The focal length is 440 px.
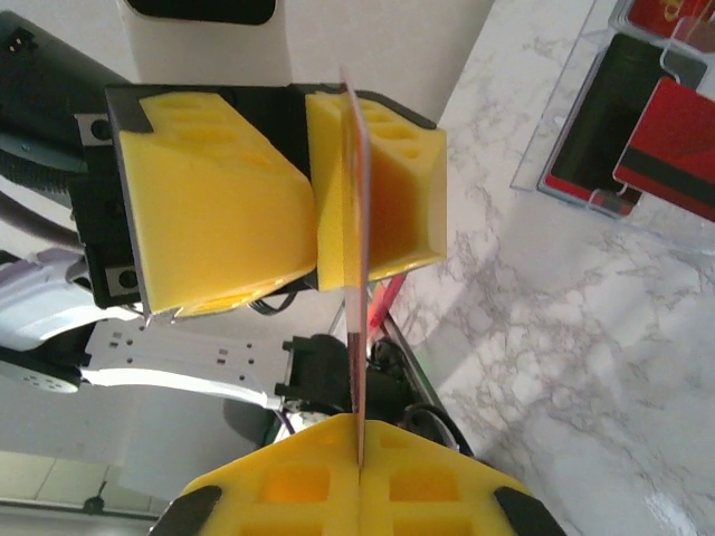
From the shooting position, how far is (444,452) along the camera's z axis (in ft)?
0.242

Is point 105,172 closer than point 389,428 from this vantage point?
No

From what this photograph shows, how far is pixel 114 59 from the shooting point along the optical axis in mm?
555

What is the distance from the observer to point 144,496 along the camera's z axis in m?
2.964

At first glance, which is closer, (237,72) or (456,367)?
(237,72)

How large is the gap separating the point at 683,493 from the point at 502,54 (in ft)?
1.661

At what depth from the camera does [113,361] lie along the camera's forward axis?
0.413 meters

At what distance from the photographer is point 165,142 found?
0.250 feet

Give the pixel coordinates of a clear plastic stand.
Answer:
(581,133)

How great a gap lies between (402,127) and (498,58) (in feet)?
1.758

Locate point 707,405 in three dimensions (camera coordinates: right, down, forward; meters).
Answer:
(0.188, 0.072, 0.234)

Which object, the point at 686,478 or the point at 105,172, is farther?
the point at 686,478

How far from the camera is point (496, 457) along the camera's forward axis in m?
0.360

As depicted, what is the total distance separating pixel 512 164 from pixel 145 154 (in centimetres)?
44.5

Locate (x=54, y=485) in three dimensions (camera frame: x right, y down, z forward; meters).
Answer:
(-1.980, 1.395, 2.845)

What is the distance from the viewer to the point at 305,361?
459 millimetres

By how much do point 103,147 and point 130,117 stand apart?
52 millimetres

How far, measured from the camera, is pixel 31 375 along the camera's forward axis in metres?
0.386
